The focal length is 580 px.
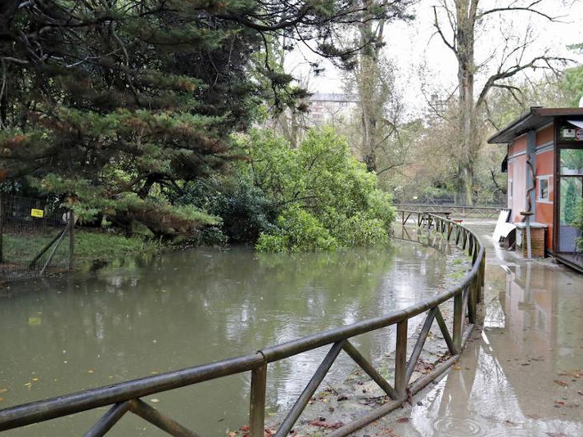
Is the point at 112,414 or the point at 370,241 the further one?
the point at 370,241

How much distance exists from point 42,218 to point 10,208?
74cm

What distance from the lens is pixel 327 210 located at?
61.8 ft

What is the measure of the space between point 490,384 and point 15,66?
10.8 m

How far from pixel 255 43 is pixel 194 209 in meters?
6.12

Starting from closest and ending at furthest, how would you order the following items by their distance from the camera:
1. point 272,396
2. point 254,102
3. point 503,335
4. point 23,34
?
point 272,396 → point 503,335 → point 23,34 → point 254,102

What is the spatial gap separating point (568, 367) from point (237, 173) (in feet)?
43.7

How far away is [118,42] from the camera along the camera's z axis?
418 inches

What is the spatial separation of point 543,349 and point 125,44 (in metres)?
9.30

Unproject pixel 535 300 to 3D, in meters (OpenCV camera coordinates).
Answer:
(3.78, 1.27, 8.70)

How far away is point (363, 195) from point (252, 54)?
19.3ft

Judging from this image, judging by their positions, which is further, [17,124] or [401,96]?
[401,96]

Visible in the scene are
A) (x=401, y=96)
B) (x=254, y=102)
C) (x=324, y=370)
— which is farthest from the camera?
(x=401, y=96)

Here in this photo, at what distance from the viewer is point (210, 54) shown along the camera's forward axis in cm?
1385

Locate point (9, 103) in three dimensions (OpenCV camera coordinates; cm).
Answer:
(-612, -253, 1317)

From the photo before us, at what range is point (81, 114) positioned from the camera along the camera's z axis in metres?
9.21

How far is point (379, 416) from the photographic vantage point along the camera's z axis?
4555mm

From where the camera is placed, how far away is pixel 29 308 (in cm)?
965

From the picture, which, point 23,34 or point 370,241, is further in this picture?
point 370,241

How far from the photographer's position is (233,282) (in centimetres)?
1200

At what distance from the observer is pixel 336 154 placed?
1937cm

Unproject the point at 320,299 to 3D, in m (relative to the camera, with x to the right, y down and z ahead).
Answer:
(0.51, 1.38, 9.95)

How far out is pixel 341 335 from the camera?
4.22 metres
